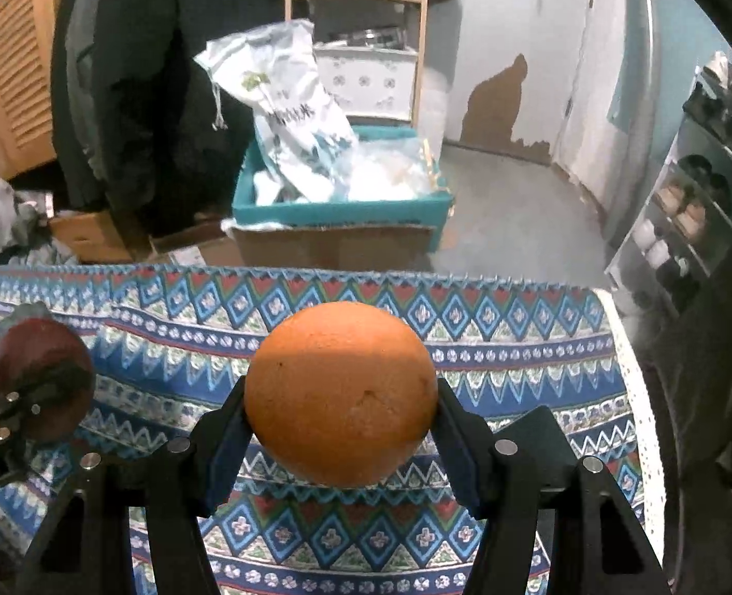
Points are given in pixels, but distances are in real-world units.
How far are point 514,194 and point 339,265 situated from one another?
1.052 m

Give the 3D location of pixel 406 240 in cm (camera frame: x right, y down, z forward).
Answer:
(7.0, -9.6, 53.3)

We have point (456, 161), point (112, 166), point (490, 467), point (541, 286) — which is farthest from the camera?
point (456, 161)

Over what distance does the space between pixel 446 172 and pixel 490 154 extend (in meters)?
0.409

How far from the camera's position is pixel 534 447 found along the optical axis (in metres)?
0.235

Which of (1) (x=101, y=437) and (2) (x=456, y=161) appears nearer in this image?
(1) (x=101, y=437)

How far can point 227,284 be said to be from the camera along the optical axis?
0.307m

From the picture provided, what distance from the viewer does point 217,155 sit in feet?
1.734

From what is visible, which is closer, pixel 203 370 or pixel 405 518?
pixel 405 518

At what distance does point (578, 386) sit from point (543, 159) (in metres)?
1.690

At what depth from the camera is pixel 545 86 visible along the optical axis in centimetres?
115.3

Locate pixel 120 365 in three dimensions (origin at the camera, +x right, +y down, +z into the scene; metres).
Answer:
(-0.231, 0.065, 0.233)

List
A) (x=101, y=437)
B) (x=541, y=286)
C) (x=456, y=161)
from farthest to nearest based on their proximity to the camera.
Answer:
(x=456, y=161) → (x=541, y=286) → (x=101, y=437)

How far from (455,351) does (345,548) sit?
20.2 centimetres

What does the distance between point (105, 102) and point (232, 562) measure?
646mm

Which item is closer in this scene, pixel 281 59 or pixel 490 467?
pixel 490 467

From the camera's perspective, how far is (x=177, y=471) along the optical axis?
0.059 meters

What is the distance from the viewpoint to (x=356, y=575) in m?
0.170

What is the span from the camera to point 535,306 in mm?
320

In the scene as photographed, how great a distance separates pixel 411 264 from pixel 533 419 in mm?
382

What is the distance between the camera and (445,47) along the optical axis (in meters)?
0.740

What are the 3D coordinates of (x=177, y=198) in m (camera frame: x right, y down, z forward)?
(-0.435, -0.235, 0.627)

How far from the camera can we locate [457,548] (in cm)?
18.6
